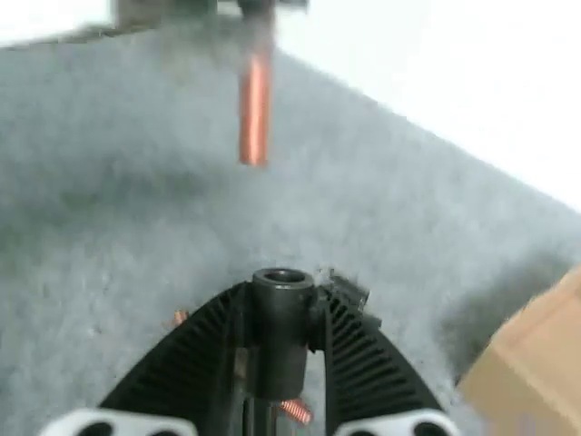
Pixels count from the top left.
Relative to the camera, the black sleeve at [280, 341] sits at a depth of 10.9 centimeters.
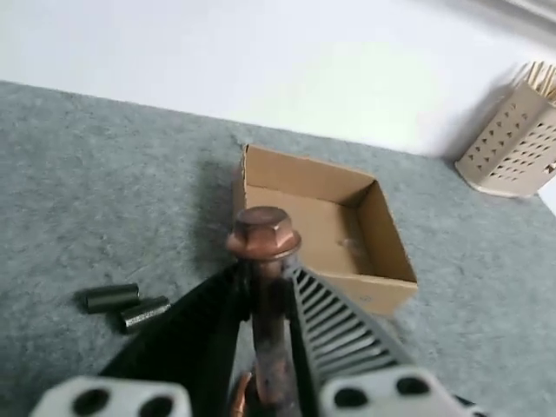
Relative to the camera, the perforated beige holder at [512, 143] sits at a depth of 55.0 centimeters.
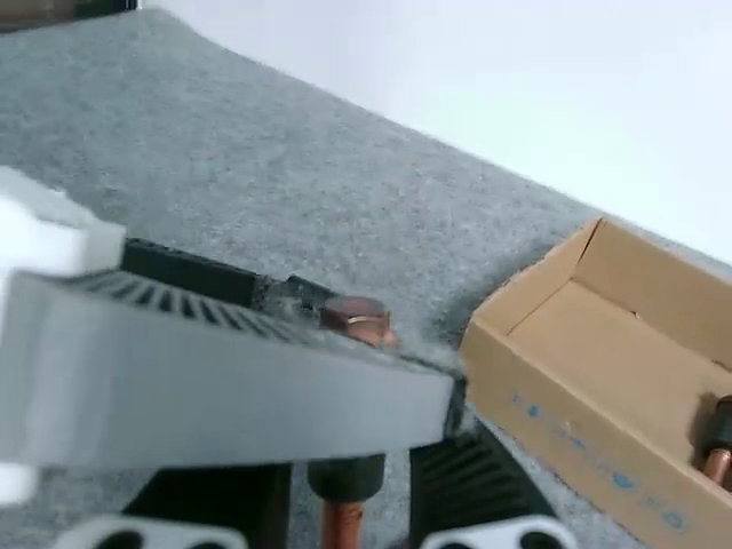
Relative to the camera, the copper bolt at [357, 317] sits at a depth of 11.0 centimeters.
